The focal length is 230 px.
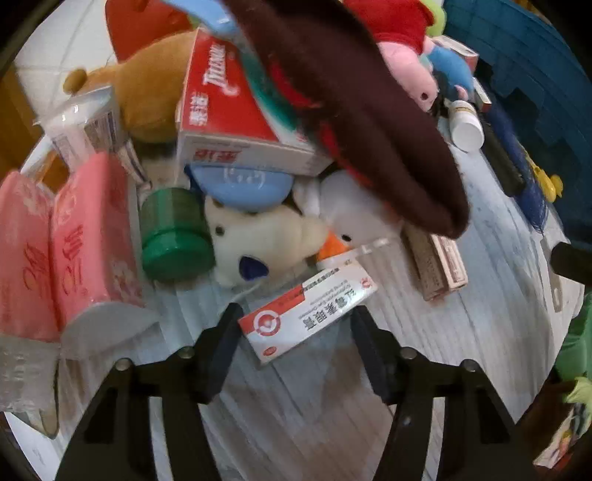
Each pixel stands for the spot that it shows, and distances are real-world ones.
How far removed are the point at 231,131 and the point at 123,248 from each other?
0.081 metres

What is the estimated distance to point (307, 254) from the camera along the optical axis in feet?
0.358

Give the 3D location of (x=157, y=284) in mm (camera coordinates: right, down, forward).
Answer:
(-85, 21, 121)

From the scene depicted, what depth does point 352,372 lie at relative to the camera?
0.109m

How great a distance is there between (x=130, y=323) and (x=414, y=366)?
13.2 cm

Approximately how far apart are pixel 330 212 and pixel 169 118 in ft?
0.385

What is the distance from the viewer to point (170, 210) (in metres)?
0.100

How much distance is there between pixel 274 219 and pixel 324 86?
60mm

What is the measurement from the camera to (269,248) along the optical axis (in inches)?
3.94

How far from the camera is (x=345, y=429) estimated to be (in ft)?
0.311

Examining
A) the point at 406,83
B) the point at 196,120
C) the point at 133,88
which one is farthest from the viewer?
the point at 406,83

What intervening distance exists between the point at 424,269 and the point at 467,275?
5.1 cm

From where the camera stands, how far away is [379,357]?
0.249ft

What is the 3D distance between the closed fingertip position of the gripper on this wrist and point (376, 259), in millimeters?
60

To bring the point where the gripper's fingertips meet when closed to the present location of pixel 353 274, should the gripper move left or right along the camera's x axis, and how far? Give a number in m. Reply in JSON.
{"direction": "right", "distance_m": 0.031}

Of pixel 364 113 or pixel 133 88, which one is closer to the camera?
pixel 364 113

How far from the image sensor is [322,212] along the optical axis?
110mm

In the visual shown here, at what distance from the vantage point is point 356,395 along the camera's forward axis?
0.104m

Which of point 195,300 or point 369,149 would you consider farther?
point 195,300

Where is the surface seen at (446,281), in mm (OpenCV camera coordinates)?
(85, 18, 106)

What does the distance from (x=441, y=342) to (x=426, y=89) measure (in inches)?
8.12

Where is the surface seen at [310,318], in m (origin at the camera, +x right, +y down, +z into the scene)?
(0.008, 0.033, 0.106)

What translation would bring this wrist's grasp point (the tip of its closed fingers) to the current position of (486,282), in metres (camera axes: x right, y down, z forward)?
(0.155, -0.008, 0.003)

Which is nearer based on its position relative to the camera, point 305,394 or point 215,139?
point 215,139

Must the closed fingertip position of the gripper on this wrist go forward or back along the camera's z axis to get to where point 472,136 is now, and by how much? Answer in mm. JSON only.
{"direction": "forward", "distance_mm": 48}

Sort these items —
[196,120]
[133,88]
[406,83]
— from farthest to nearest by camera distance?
1. [406,83]
2. [133,88]
3. [196,120]

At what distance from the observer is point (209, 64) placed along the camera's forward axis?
7.6cm
